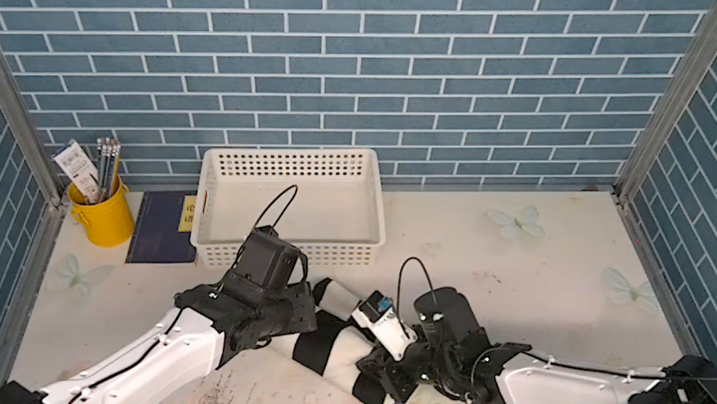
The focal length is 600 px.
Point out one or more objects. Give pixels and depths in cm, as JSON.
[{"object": "dark blue notebook", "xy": [156, 236], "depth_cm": 113.8}, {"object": "yellow pen cup", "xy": [108, 221], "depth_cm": 107.9}, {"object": "white paper tag in cup", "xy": [73, 161], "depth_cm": 105.4}, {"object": "pens in cup", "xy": [109, 150], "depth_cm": 104.7}]
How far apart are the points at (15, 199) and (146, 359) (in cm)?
75.0
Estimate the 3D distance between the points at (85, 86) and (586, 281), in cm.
97.3
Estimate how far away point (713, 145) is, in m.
1.010
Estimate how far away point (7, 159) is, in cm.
110.7
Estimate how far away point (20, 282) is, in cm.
114.2
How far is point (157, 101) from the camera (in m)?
1.111
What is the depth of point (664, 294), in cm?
114.0
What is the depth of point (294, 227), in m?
1.173
